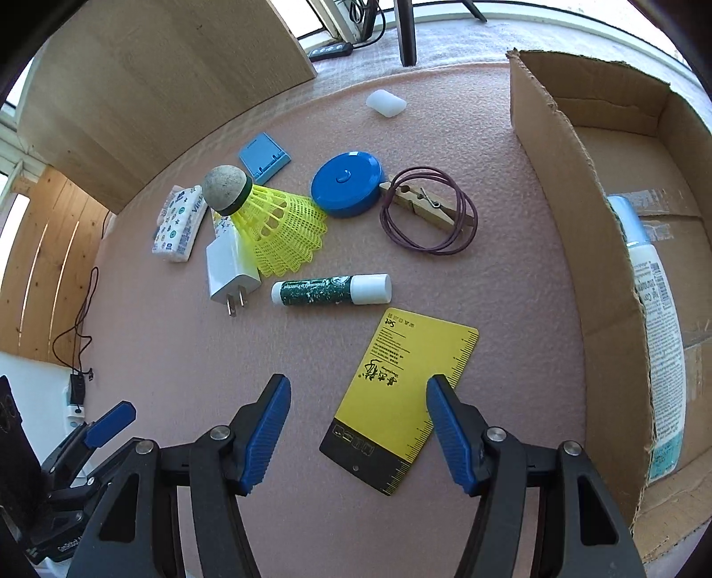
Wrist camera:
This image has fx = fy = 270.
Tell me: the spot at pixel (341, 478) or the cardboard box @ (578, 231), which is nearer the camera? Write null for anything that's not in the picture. the cardboard box @ (578, 231)
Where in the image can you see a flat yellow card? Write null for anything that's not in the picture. (400, 382)
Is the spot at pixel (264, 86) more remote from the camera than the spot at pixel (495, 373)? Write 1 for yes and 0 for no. 1
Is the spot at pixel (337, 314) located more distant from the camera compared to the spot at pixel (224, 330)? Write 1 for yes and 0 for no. 0
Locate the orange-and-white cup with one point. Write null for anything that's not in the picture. null
